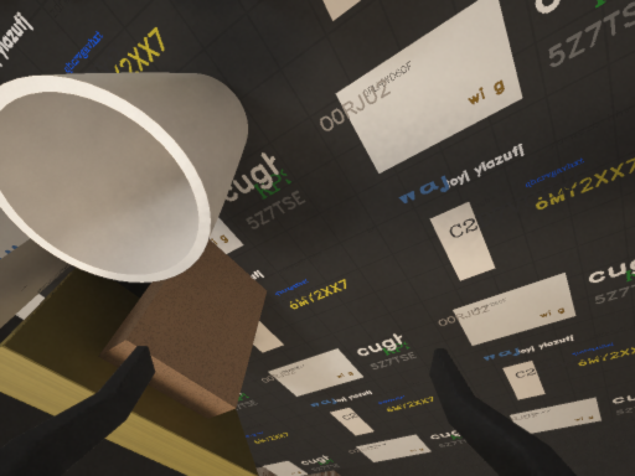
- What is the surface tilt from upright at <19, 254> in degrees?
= 0
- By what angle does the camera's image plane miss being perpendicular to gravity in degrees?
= 35
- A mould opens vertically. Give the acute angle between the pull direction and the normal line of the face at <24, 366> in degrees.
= 39
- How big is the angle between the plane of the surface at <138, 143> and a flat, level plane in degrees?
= 83
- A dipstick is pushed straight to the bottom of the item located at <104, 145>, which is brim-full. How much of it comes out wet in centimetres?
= 12.0
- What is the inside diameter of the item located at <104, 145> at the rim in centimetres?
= 8.2
